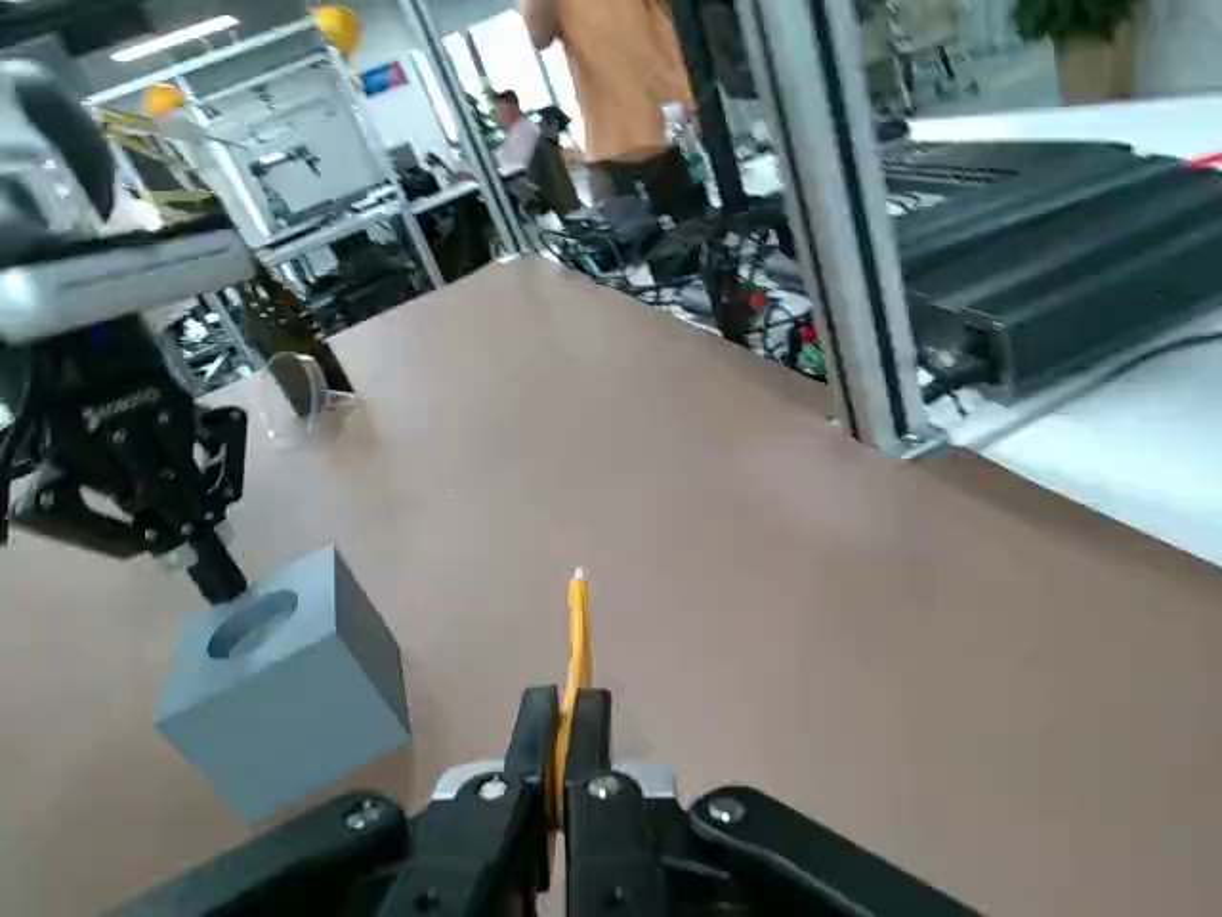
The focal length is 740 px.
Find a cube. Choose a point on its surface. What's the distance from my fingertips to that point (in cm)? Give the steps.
Where the fingertips would meet: pixel (573, 720), depth: about 15.6 cm
Cube: pixel (283, 681), depth: about 34.2 cm
Forward = object depth - fingertip depth = 34.2 - 15.6 = 18.6 cm
Right of the fingertips: about -14.5 cm
Down from the fingertips: about 4.8 cm
Straight-line distance = sqrt(forward^2 + right^2 + down^2) = sqrt(18.6^2 + (-14.5)^2 + 4.8^2) = 24.1 cm
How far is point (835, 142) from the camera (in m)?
0.371
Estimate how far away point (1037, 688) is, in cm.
28.6
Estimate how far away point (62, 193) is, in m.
0.339
